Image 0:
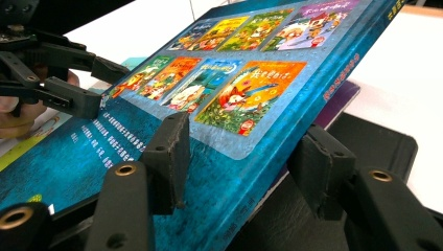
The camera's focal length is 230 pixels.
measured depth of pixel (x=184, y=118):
9.6 cm
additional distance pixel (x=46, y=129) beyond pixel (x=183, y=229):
16.3 cm
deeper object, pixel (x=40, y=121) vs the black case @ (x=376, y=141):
pixel (x=40, y=121)
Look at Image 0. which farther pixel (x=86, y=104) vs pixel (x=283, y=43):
pixel (x=86, y=104)
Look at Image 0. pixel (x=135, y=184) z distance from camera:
6.2 cm
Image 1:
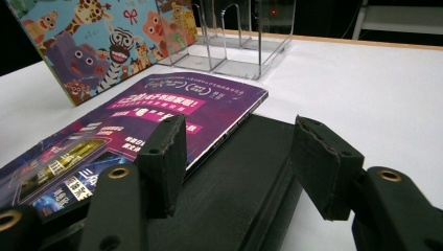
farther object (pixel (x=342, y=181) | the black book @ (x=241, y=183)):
the black book @ (x=241, y=183)
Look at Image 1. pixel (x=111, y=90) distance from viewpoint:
34.8 cm
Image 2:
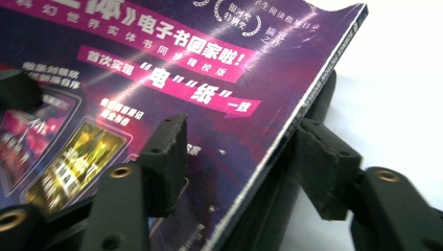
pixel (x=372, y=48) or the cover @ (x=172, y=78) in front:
the cover @ (x=172, y=78)
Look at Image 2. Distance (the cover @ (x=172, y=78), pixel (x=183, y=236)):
9.8 cm
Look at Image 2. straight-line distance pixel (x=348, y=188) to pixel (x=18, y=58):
20.6 cm
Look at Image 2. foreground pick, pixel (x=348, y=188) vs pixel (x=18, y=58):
pixel (x=348, y=188)
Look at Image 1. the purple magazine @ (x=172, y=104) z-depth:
20.6 cm
